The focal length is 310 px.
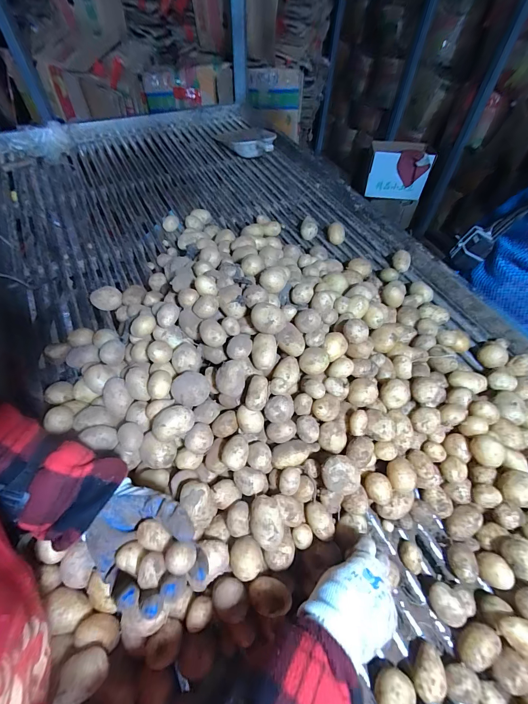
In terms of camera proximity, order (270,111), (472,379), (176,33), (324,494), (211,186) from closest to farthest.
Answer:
(324,494) → (472,379) → (211,186) → (270,111) → (176,33)

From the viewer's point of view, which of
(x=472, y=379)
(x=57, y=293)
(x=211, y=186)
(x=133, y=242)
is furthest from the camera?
(x=211, y=186)

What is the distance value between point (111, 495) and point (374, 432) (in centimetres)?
37.6

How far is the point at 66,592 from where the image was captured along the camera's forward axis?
39.1 centimetres

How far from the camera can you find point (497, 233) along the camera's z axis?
27.17 inches

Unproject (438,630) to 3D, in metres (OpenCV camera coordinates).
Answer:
(0.238, 0.380, 0.417)

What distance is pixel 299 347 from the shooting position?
0.50 meters

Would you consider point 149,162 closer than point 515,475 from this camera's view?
No

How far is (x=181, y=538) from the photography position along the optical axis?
316 millimetres

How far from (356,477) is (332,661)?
0.20 metres

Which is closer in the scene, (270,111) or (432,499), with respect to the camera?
(432,499)

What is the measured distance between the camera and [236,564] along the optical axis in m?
0.38

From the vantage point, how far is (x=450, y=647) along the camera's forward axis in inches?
16.01

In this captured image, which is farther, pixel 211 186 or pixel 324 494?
pixel 211 186

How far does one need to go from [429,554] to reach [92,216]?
3.697ft

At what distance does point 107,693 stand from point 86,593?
104 millimetres

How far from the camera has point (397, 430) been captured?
0.49 m

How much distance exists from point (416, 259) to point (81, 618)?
93.7cm

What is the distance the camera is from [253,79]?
4.154 ft

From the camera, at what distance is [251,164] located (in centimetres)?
109.3

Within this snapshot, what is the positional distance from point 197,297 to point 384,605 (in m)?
0.48

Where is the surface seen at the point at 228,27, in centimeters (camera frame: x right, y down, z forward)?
(-15.9, -144.6, 136.0)

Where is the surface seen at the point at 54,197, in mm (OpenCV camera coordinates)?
(-654, -483, 956)
